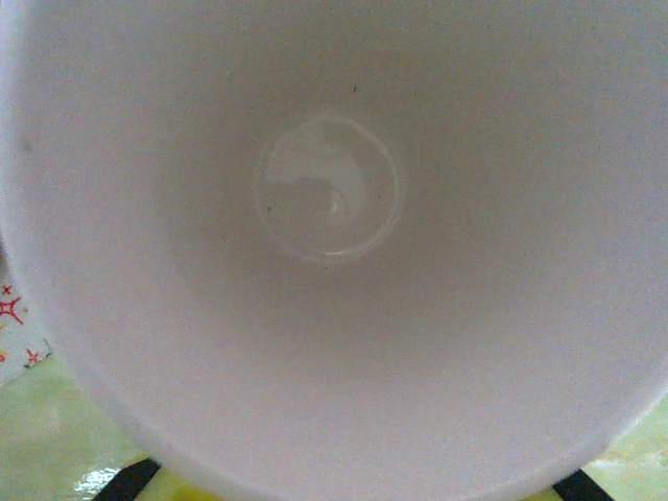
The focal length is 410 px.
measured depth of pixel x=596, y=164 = 6.8 cm.
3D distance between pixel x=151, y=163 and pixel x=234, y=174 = 5.0 cm.
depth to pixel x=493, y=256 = 8.6 cm.
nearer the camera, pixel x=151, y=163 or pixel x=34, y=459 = Pixel x=151, y=163.
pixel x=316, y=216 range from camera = 14.9 cm.
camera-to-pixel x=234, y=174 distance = 11.8 cm.
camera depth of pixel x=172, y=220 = 7.5 cm.
